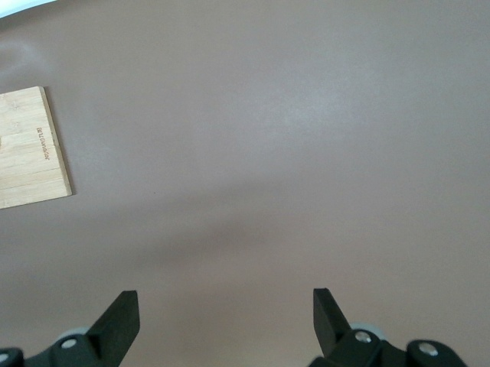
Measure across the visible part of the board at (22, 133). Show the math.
Real size ≈ 23.6 cm
Endpoints: (14, 91), (36, 201)
Size in pixels = √((36 − 14)² + (201 − 91)²) = 112 px
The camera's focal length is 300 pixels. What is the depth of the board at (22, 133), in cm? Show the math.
Distance = focal length × real size ÷ size in pixels = 300 × 23.6 ÷ 112 = 63.2 cm
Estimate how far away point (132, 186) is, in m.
0.645
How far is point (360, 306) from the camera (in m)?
0.651
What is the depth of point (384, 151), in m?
0.603
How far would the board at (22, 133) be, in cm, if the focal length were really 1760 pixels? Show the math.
Distance = focal length × real size ÷ size in pixels = 1760 × 23.6 ÷ 112 = 370.9 cm
